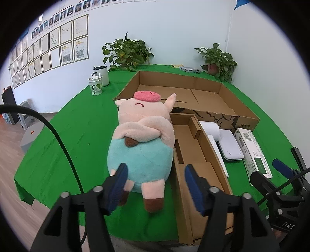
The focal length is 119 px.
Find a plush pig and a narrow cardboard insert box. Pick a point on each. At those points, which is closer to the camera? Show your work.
Plush pig: pixel (142, 139), depth ≈ 13.7 cm
Narrow cardboard insert box: pixel (195, 154), depth ≈ 20.9 cm
Comparison: 13.7 < 20.9
Closer to the camera: plush pig
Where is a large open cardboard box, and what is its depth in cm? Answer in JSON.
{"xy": [193, 97], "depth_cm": 46.1}
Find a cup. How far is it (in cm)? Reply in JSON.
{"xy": [97, 85], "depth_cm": 41.7}
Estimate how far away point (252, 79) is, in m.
0.610
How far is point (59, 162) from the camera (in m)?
0.194
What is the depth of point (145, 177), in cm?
12.6
